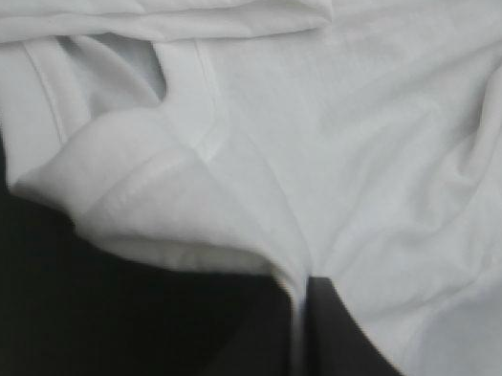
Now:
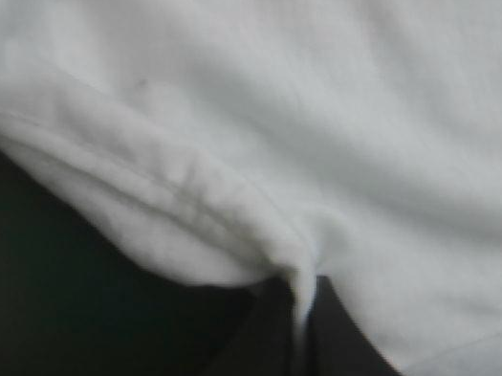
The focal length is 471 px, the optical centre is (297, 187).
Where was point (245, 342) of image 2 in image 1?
on the gripper
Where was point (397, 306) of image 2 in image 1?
hidden
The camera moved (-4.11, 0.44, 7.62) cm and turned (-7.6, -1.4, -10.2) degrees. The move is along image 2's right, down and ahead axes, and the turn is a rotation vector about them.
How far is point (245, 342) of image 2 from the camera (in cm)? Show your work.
Match in image 1: it moves with the camera, so can't triangulate
Depth by eye ≈ 8.5 cm
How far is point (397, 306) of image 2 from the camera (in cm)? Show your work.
Match in image 1: hidden, so can't triangulate
Depth by eye ≈ 12.6 cm
